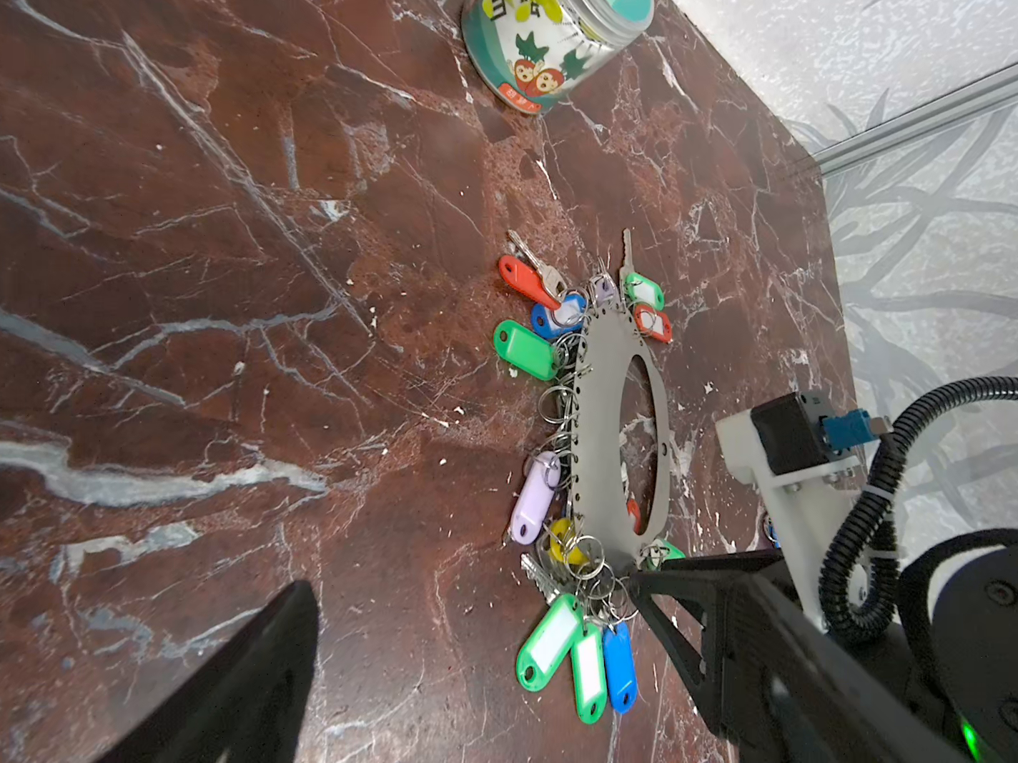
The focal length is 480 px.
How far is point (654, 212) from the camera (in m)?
0.416
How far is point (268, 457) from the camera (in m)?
0.189
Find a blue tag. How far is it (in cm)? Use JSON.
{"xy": [618, 664], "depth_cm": 28.3}
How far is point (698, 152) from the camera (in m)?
0.493
